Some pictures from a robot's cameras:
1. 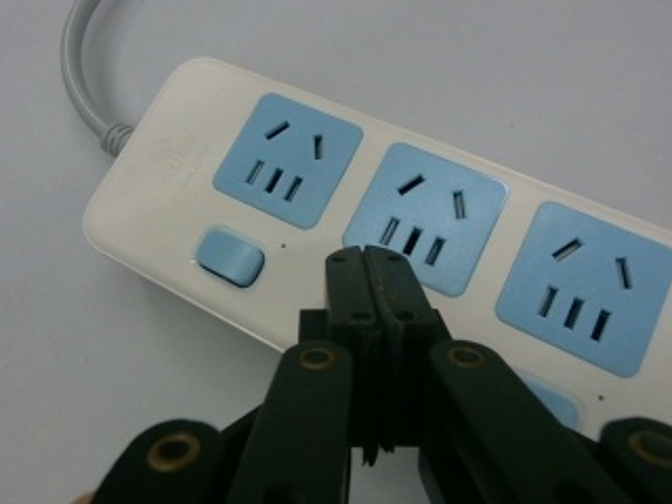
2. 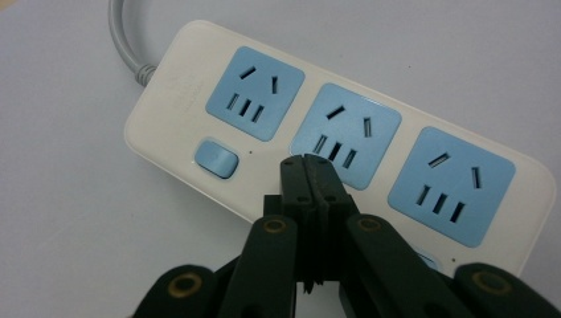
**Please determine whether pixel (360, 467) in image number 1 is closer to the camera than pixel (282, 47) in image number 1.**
yes

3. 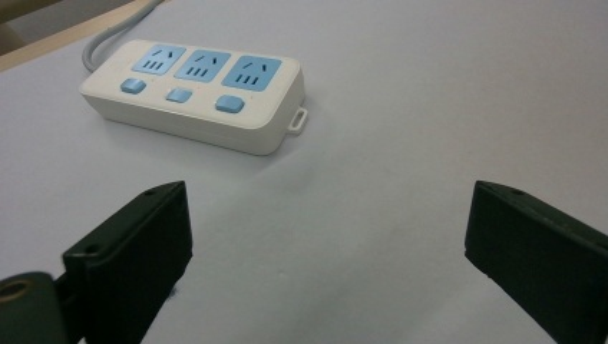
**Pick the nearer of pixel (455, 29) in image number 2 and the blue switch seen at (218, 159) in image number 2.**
the blue switch seen at (218, 159) in image number 2

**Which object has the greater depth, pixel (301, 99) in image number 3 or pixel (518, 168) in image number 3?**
pixel (301, 99) in image number 3

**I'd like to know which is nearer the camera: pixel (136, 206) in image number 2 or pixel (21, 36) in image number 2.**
pixel (136, 206) in image number 2

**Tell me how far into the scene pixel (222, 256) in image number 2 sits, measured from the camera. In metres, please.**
approx. 0.143 m

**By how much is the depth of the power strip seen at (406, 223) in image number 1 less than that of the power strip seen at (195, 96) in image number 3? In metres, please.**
0.093 m

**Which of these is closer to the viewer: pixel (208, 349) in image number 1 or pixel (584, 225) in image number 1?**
pixel (584, 225) in image number 1

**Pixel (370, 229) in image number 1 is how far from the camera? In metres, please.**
approx. 0.121 m

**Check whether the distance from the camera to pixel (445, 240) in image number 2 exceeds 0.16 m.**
no

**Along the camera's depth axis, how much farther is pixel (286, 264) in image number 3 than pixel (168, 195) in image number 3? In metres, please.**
approx. 0.088 m

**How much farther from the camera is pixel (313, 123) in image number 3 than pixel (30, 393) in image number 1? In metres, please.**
0.076 m

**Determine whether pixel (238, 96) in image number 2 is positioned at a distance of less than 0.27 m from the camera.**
yes

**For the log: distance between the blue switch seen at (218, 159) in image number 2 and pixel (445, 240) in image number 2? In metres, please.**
approx. 0.090 m

